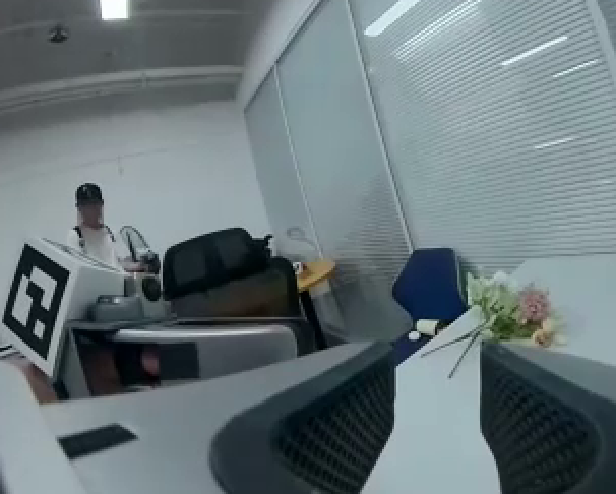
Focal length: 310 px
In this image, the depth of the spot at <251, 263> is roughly 118 cm.
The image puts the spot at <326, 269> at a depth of 210 cm.
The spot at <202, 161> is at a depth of 353 cm.
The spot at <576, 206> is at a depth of 70 cm.
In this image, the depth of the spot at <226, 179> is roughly 359 cm.
